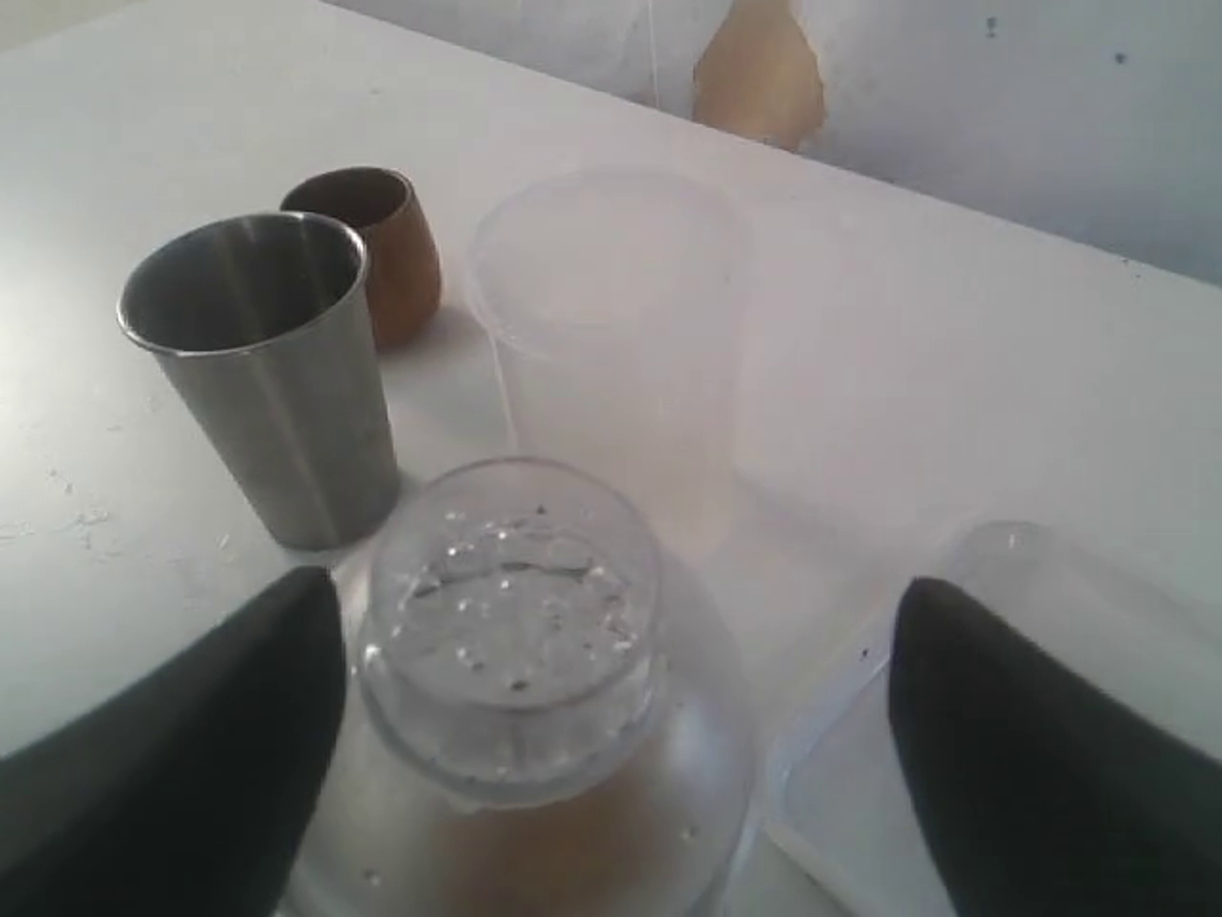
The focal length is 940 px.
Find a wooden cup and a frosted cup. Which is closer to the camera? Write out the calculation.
Wooden cup: pixel (371, 199), depth ≈ 48.9 cm
Frosted cup: pixel (587, 362), depth ≈ 30.2 cm
Comparison: 30.2 < 48.9
Closer: frosted cup
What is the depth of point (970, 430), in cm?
43.1
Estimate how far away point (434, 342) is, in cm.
51.2
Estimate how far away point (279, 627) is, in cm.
10.0
